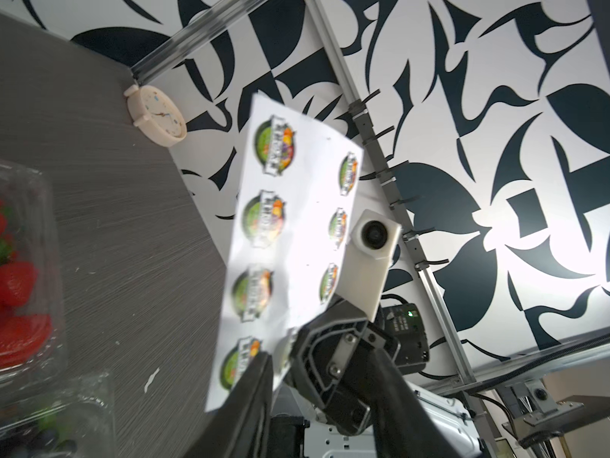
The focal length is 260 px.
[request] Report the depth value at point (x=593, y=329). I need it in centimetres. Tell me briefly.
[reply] I'd estimate 56.5 cm.
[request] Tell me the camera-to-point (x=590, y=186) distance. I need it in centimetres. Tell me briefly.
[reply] Somewhere near 51.3 cm.
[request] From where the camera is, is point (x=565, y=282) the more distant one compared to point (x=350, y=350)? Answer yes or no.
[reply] yes
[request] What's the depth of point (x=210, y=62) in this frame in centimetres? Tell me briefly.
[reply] 64.2 cm from the camera.
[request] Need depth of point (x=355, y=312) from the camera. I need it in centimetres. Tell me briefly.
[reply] The depth is 18.4 cm.
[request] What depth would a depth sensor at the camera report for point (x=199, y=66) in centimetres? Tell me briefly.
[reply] Maybe 64.9 cm.
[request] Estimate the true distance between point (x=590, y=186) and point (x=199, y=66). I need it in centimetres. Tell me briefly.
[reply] About 93.7 cm, straight-line.
